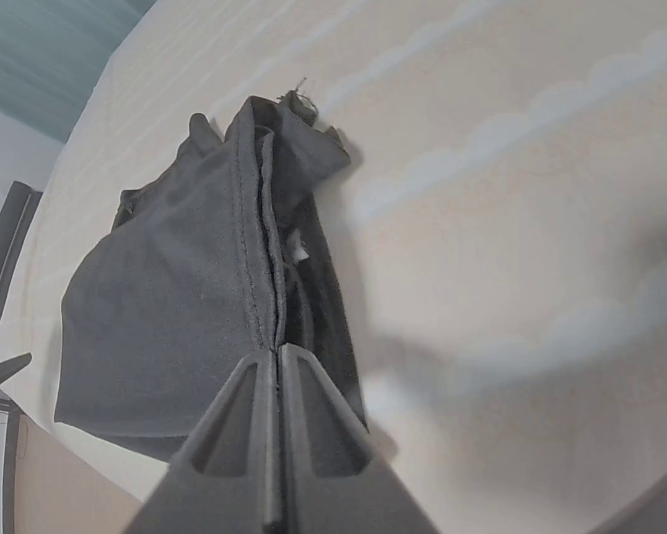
Query: distance from pixel column 527, row 0 to pixel column 49, row 253, in centimetres?
Result: 74.2
Query: distance from pixel column 427, row 226 to pixel column 548, row 105, in centimetres?
Result: 6.8
Query: distance from pixel column 96, row 394 to pixel column 381, row 292, in centimetres?
Result: 21.4
Query: Depth check: which is nearer the camera, pixel column 49, row 253 or pixel column 345, row 248?
Result: pixel column 345, row 248
Query: How far into the scene is pixel column 527, row 0, counting from the camera, in centimetres?
Result: 11.3
Query: Would you say pixel column 96, row 394 or pixel column 381, row 292 is farther from the camera?
Result: pixel column 96, row 394
